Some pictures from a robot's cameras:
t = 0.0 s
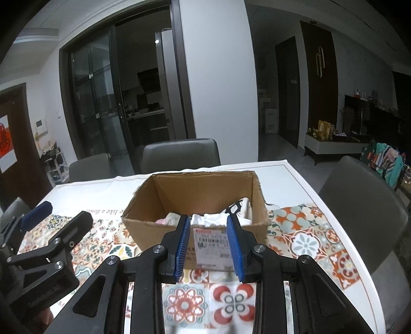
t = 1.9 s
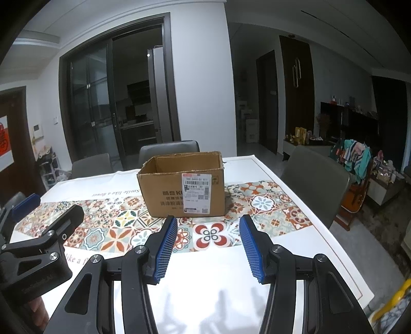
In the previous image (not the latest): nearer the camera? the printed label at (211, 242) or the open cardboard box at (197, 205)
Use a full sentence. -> Looking at the printed label at (211, 242) and the open cardboard box at (197, 205), the camera sits closer to the printed label.
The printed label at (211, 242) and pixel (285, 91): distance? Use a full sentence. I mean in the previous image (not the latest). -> As the crow flies, the printed label at (211, 242) to pixel (285, 91) is 3.38 m.
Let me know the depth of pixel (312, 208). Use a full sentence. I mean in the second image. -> The camera depth at pixel (312, 208) is 0.46 m.
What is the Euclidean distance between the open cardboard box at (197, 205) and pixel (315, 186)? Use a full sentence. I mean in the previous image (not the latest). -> Taking depth into account, the open cardboard box at (197, 205) and pixel (315, 186) are 1.78 m apart.
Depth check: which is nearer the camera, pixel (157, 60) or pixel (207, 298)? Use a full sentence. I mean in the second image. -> Comparing pixel (157, 60) with pixel (207, 298), the nearer to the camera is pixel (207, 298).
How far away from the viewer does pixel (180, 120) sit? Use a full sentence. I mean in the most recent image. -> The camera's distance to pixel (180, 120) comes out to 1.51 m.
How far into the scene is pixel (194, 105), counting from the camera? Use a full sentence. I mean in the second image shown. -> The picture puts pixel (194, 105) at a depth of 1.46 m.
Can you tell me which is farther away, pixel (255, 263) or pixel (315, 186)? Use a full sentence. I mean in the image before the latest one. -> From the camera's viewpoint, the farther of pixel (255, 263) and pixel (315, 186) is pixel (315, 186).
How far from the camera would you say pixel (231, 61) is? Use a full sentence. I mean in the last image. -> Pixel (231, 61) has a depth from the camera of 1.27 m.
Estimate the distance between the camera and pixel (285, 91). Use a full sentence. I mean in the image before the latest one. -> From where the picture was taken, pixel (285, 91) is about 2.58 m away.
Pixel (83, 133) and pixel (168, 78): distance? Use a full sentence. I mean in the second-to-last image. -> The direct distance between pixel (83, 133) and pixel (168, 78) works out to 1.23 m.
